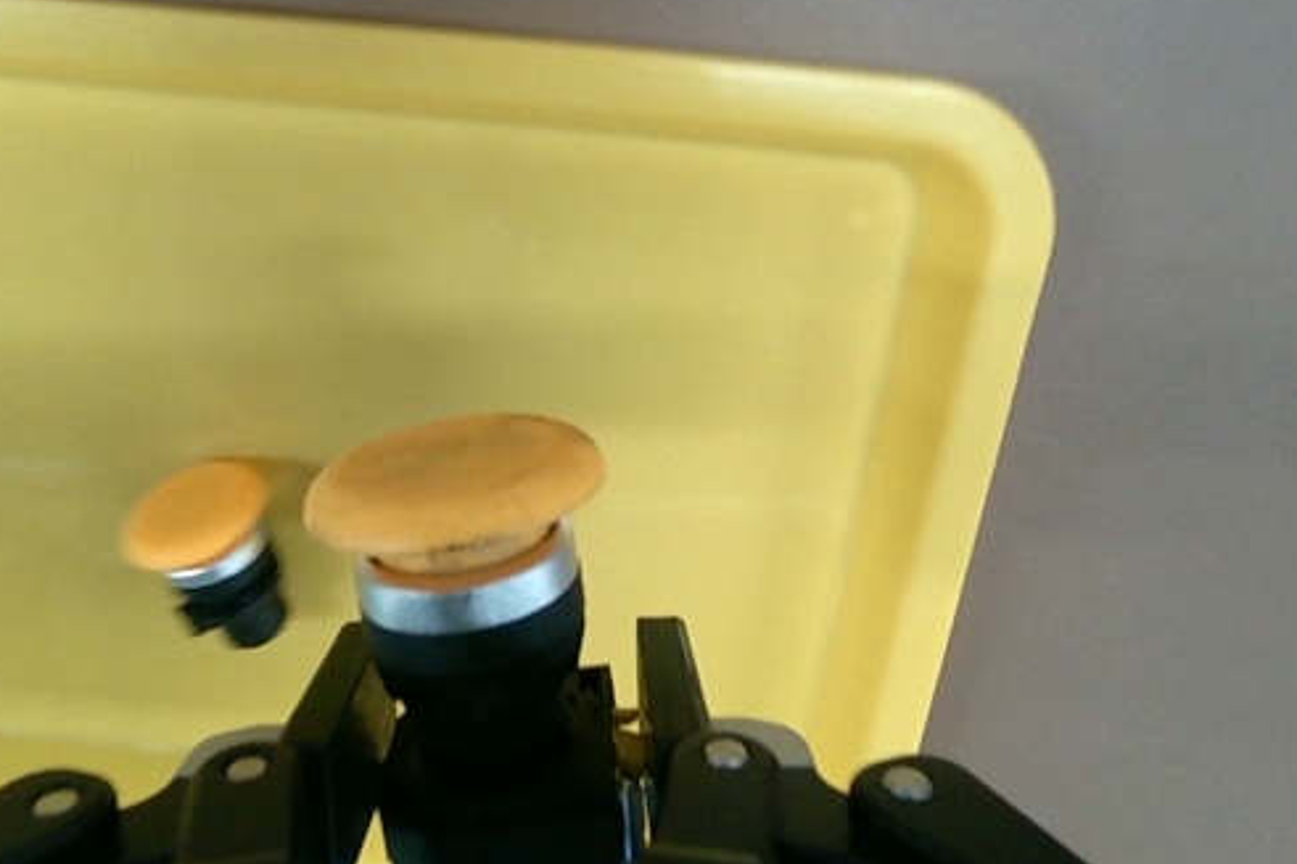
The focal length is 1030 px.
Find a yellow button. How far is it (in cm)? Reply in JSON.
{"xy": [455, 490], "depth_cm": 13.0}
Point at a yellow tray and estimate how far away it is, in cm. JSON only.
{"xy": [653, 273], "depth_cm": 27.1}
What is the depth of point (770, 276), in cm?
27.0
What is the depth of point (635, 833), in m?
0.132
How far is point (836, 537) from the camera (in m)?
0.296
